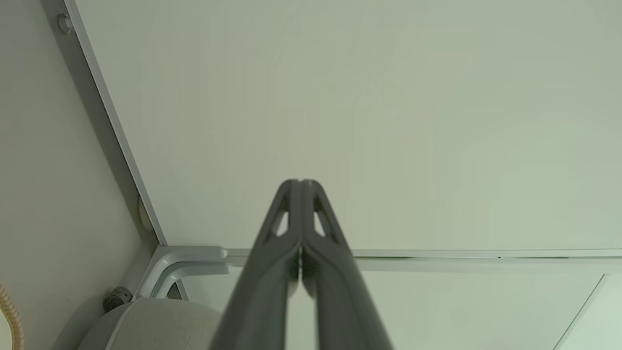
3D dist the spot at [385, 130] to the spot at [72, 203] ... 67 centimeters
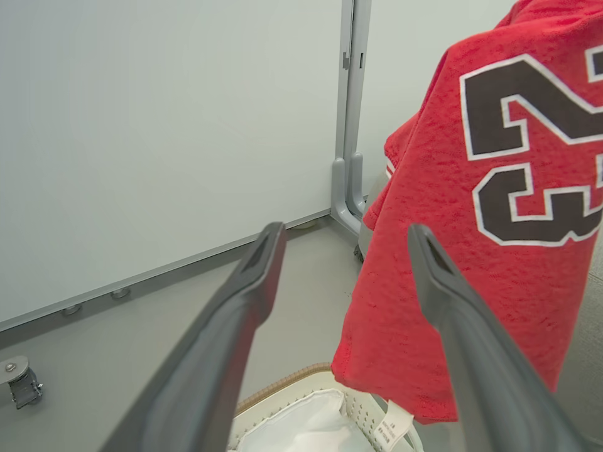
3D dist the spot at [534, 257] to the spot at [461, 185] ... 6 centimeters
